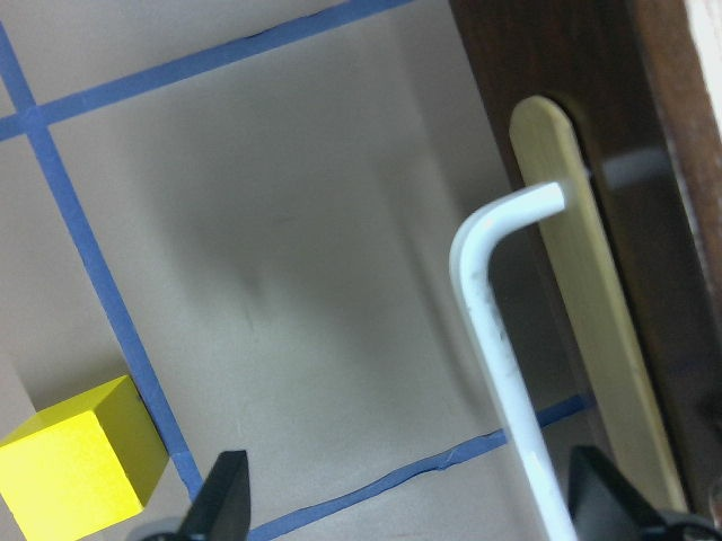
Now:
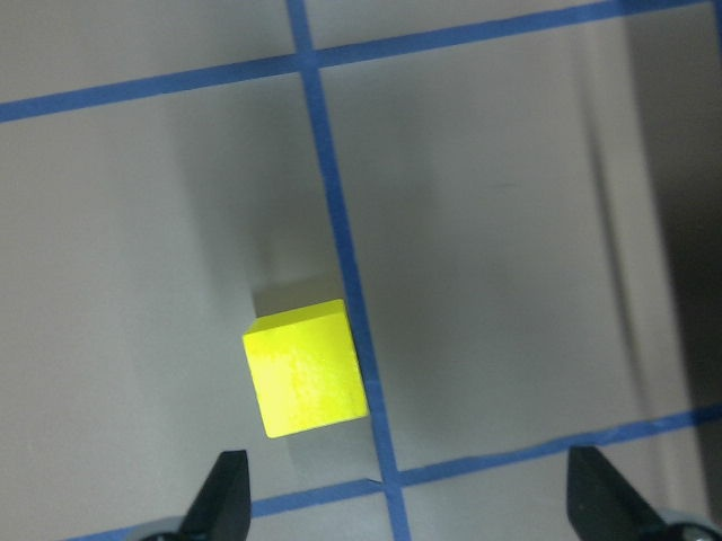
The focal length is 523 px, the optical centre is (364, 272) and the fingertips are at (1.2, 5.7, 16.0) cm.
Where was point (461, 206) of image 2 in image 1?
[242, 250]
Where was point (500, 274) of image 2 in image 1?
[299, 314]
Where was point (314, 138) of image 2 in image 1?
[57, 205]
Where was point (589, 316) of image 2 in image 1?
[405, 339]
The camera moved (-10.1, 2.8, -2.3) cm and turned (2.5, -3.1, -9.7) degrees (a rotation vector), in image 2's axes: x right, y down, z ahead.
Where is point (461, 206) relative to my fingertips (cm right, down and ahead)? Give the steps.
Same point in image 1: (242, 250)
Lens distortion: small
Without the rotation = (242, 250) rotated by (-2.5, 3.1, 9.7) degrees = (275, 255)
Shift in x = 275 − 461 = -186 px
Pixels from centre = 275 − 364 = -89 px
Depth = (focal length × move right − pixels from centre × move ahead) ÷ shift = (523 × (-10.1) − (-89) × (-2.3)) ÷ (-186) = (-5282.3 − 204.7) ÷ (-186) = -5487 ÷ (-186) = 29.5 cm
Right of the camera = (x − centre x) × depth ÷ focal length = (461 − 364) × 29.5 ÷ 523 = 5.5 cm
Down from the camera = (y − centre y) × depth ÷ focal length = (206 − 272) × 29.5 ÷ 523 = -3.7 cm
From the fingertips = (right, down, depth) − fingertips = (5.5, -3.7, 29.5) − (1.2, 5.7, 16.0) = (4.3, -9.4, 13.5) cm
Between the fingers? no
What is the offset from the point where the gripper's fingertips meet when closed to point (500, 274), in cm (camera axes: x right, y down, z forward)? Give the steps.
Same point in image 1: (299, 314)
Lens distortion: small
Without the rotation = (299, 314) rotated by (-2.5, 3.1, 9.7) degrees = (319, 327)
Shift in x = 319 − 500 = -181 px
Pixels from centre = 319 − 364 = -45 px
Depth = (focal length × move right − pixels from centre × move ahead) ÷ shift = (523 × (-10.1) − (-45) × (-2.3)) ÷ (-181) = (-5282.3 − 103.5) ÷ (-181) = -5385.8 ÷ (-181) = 29.8 cm
Right of the camera = (x − centre x) × depth ÷ focal length = (500 − 364) × 29.8 ÷ 523 = 7.7 cm
Down from the camera = (y − centre y) × depth ÷ focal length = (274 − 272) × 29.8 ÷ 523 = 0.1 cm
From the fingertips = (right, down, depth) − fingertips = (7.7, 0.1, 29.8) − (1.2, 5.7, 16.0) = (6.5, -5.6, 13.8) cm
Between the fingers? no
